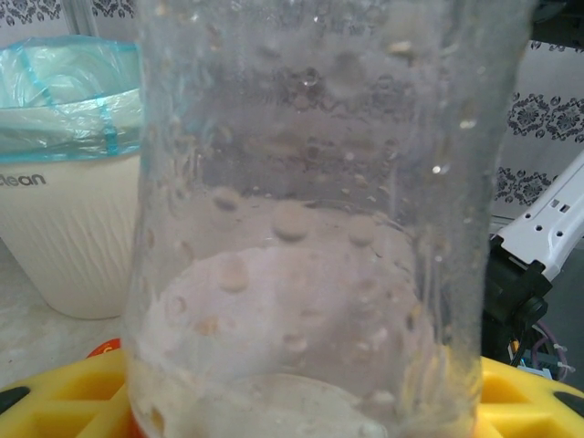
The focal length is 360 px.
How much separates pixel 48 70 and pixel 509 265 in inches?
24.82

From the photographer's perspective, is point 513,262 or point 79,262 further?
point 79,262

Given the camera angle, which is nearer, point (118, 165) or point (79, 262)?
point (118, 165)

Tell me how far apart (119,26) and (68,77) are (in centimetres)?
25.8

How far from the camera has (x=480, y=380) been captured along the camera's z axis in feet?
0.230

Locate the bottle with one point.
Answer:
(302, 209)

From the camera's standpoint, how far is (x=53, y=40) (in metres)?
0.482

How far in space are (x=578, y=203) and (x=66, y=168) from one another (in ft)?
1.645

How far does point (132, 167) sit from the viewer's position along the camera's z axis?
37.7 centimetres

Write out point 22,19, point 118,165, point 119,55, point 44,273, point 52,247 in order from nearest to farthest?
point 118,165 < point 52,247 < point 44,273 < point 119,55 < point 22,19

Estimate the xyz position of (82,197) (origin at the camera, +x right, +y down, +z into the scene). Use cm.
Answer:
(-20.7, -2.5, 36.3)

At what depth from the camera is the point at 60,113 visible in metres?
0.306

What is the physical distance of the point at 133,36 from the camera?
69.8 centimetres

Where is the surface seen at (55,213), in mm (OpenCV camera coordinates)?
(-237, -9, 365)

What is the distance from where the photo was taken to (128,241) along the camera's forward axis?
42.5 cm

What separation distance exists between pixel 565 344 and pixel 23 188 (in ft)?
2.231

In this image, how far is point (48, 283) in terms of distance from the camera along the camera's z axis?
0.440 m

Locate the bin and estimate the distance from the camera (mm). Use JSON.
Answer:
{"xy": [69, 228], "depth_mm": 382}

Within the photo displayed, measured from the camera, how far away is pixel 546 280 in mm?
367
